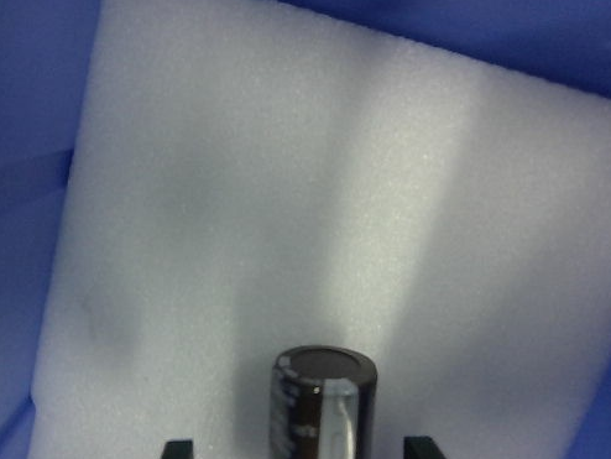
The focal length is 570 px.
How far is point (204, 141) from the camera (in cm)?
18.5
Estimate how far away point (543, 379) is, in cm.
20.4
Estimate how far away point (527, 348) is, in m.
0.201
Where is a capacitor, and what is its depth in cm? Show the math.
Location: (322, 385)
Endpoints: (270, 445), (368, 452)
Apparent size = sqrt((368 - 270)^2 + (452 - 445)^2) = 98 px
Actual size ≈ 3.1 cm
Distance from the camera = focal length * actual size / apparent size = 570 * 3.1 / 98 = 18.0 cm
